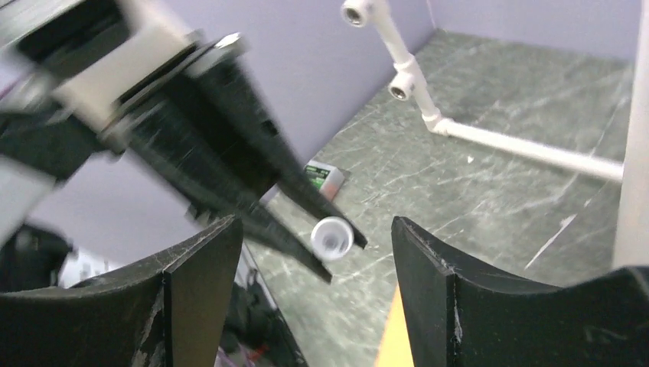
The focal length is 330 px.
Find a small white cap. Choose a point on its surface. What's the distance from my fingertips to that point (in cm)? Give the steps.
Where the fingertips would meet: at (317, 223), depth ≈ 14.9 cm
Small white cap: at (332, 233), depth ≈ 15.9 cm
Forward = object depth − fingertip depth = 15.9 − 14.9 = 1.0 cm
Right of the fingertips ≈ 0.7 cm
Down from the fingertips ≈ 0.6 cm
Straight-line distance = √(forward² + right² + down²) = √(1.0² + 0.7² + 0.6²) = 1.4 cm
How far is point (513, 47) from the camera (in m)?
0.667
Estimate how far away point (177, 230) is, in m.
0.753
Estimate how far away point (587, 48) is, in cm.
56.6
